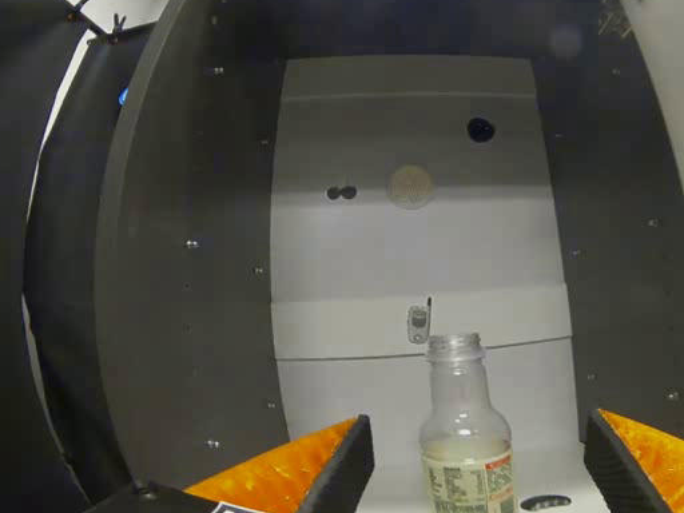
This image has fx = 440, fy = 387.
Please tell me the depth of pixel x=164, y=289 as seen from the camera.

259 mm or so.

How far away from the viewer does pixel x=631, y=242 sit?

About 285 mm from the camera.

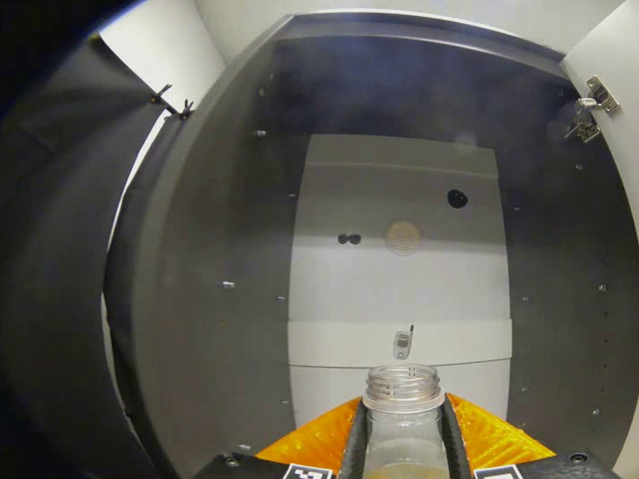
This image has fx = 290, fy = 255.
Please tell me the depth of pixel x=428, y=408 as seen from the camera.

91 mm or so.

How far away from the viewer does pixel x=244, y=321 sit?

About 254 mm from the camera.

